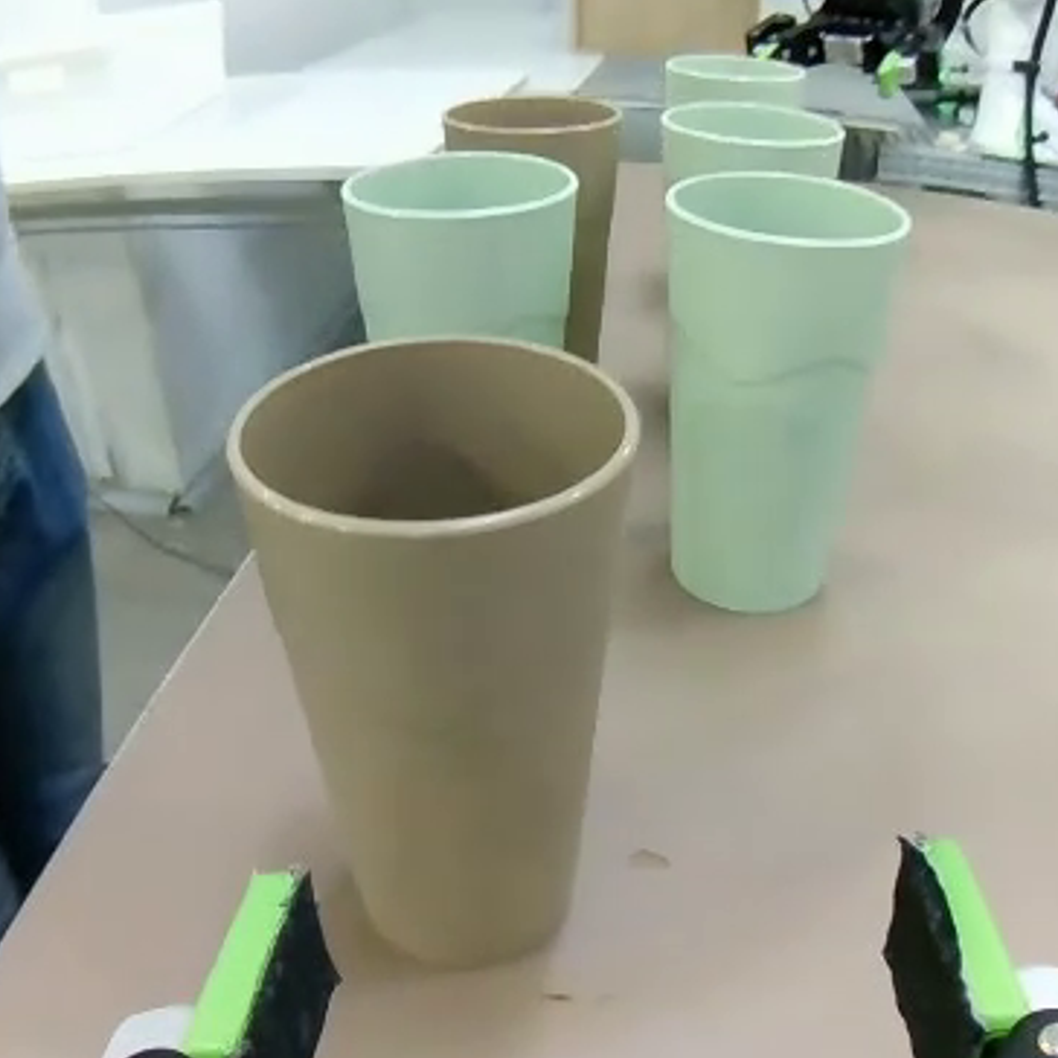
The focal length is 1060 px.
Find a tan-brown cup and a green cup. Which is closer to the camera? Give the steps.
Tan-brown cup: at (428, 483), depth ≈ 27.0 cm
Green cup: at (783, 260), depth ≈ 31.9 cm
Depths: 27.0 < 31.9
Closer to the camera: tan-brown cup
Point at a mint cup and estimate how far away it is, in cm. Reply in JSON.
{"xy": [719, 143], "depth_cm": 43.5}
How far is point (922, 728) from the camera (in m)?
0.362
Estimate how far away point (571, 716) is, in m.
0.243
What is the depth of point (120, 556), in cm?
210.1
